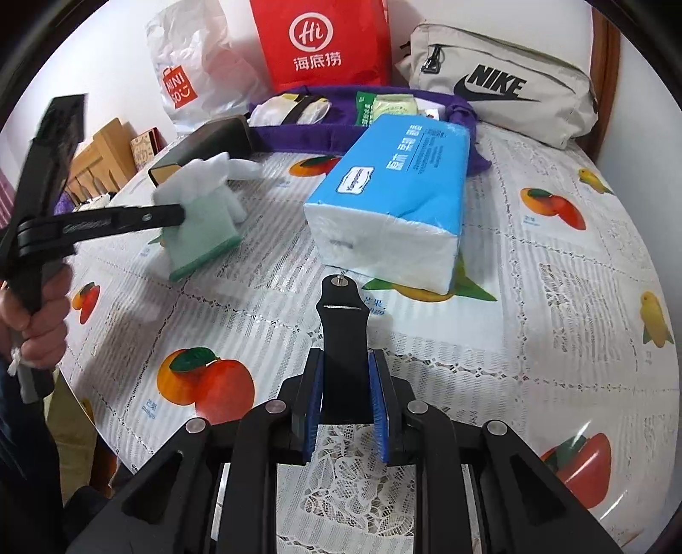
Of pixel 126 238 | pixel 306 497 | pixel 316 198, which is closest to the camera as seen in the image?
pixel 306 497

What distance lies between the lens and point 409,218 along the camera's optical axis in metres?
0.125

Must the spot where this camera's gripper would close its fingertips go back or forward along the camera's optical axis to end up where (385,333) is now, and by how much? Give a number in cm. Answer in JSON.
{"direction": "forward", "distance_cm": 2.0}

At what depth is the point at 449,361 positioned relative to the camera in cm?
13.5

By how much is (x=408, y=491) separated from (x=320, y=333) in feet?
0.335

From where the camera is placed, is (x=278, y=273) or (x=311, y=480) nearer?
(x=311, y=480)

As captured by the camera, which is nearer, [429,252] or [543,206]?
[429,252]

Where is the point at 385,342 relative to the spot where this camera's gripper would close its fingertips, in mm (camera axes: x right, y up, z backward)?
(21, 6, -17)

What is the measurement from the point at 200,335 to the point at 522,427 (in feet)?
0.694

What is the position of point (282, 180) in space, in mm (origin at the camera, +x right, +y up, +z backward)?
(-68, 116, -257)

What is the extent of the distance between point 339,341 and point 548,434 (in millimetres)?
135

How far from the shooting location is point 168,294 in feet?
0.612

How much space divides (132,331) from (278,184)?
0.204 meters

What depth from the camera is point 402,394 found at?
86 mm

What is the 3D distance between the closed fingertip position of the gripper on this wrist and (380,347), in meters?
0.024

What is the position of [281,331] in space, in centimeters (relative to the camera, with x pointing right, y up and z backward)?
(-4.0, -2.6, -15.7)

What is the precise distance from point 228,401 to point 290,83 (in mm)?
545

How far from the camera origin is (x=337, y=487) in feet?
0.343

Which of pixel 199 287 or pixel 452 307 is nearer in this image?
pixel 452 307

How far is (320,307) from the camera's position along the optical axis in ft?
0.432

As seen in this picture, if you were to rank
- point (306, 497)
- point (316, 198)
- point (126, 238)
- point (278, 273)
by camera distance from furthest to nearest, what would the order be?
point (126, 238) > point (278, 273) > point (316, 198) > point (306, 497)

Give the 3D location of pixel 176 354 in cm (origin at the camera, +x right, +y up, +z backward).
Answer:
(-12.2, -4.6, -15.5)

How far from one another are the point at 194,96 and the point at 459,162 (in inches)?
20.56

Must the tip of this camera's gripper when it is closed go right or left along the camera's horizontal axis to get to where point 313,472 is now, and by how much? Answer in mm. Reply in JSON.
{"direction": "left", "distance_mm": 18}

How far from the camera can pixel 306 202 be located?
0.142m

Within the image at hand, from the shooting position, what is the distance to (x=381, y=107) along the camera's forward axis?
0.252 metres

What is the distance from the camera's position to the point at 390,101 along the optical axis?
0.832ft
